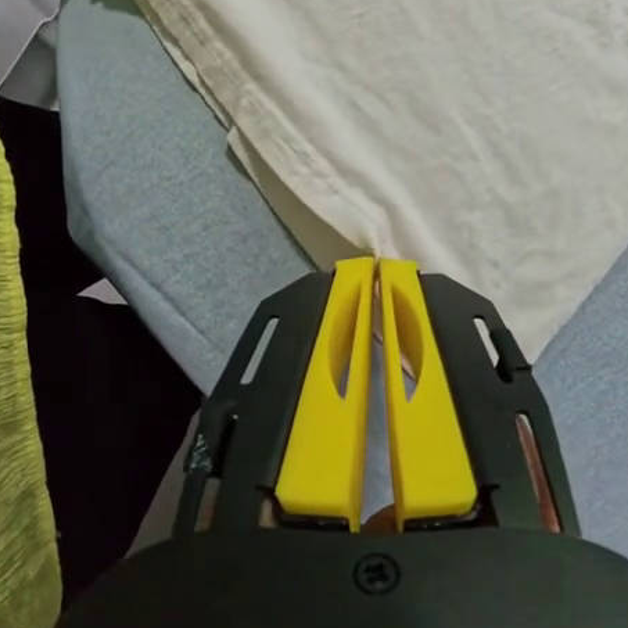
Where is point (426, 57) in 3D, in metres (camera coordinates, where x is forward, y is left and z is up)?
(0.299, -0.097, 0.238)

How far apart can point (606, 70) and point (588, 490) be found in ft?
1.488

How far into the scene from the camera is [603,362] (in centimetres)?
30.8

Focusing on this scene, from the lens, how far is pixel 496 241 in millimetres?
310

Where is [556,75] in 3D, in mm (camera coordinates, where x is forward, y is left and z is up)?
(282, -231, 234)

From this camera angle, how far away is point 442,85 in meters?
0.300

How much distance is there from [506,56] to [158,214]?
0.371 m

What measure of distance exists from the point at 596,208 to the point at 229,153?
35.4 cm

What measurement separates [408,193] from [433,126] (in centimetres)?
6.7

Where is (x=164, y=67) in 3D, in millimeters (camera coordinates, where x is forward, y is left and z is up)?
(335, 162, 243)

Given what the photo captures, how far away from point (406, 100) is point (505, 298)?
0.201 meters

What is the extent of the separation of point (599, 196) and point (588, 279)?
0.084 meters

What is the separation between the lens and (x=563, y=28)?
273 millimetres

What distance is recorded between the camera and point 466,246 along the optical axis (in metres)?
0.313

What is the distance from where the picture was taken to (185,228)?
13.86 inches

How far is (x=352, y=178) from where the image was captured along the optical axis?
32.0 centimetres

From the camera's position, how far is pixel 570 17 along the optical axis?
0.886 feet

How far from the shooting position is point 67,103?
353 mm
